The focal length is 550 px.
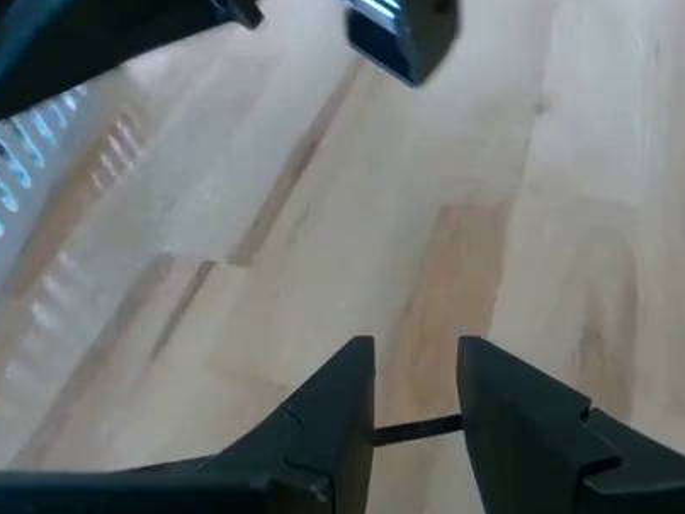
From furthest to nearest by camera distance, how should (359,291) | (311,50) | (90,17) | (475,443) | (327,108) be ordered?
(311,50) → (327,108) → (359,291) → (90,17) → (475,443)

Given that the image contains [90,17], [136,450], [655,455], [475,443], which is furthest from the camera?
[136,450]

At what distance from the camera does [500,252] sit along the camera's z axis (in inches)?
7.66

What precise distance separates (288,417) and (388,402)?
101 mm

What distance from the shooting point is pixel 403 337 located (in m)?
0.179

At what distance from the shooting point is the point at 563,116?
0.774 ft

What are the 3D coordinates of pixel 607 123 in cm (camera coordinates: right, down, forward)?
(11.2, -5.6, 22.8)

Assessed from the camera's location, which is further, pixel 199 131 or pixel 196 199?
pixel 199 131

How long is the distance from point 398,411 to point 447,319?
0.036 metres

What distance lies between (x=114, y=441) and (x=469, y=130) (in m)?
0.183

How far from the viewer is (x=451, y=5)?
0.420 ft

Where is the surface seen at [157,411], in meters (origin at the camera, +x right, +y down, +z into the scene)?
(-0.059, 0.049, 0.176)

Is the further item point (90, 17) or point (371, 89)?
point (371, 89)

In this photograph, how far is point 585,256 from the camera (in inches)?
7.38

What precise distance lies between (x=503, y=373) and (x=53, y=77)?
14.1 cm

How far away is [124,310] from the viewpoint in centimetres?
20.4

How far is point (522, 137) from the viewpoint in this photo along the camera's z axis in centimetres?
23.1

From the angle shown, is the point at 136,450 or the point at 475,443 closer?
the point at 475,443

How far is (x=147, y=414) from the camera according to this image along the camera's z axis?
0.176m

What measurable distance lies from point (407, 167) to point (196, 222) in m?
0.090

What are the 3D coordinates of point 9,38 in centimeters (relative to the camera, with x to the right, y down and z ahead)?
(-8.5, -5.6, 14.3)

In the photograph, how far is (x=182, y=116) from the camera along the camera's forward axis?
28.1 centimetres

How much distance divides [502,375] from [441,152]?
0.162m
